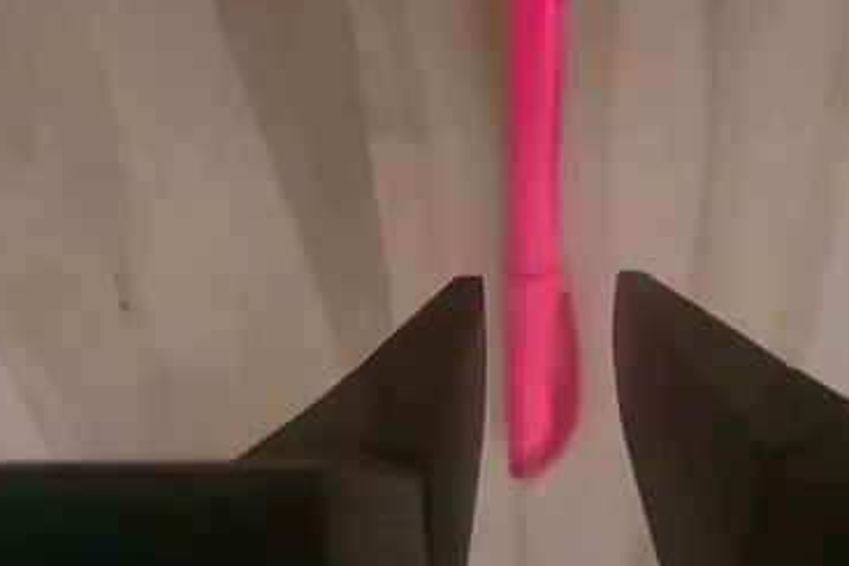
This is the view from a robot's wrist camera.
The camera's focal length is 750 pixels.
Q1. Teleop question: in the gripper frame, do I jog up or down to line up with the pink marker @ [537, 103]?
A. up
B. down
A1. A

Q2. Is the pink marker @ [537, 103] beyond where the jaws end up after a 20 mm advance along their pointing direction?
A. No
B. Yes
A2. B

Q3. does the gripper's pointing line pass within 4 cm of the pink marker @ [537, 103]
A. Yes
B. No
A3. A

